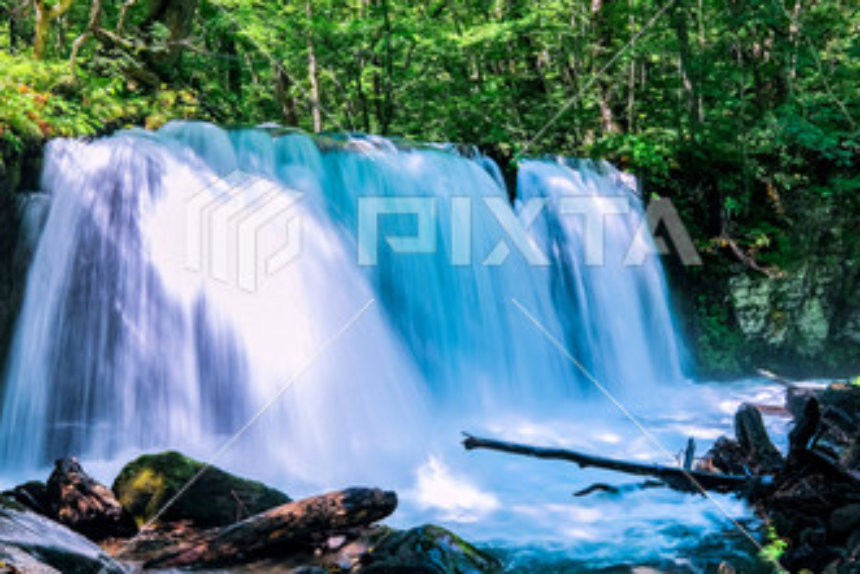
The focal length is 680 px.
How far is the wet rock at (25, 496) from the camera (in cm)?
442.6
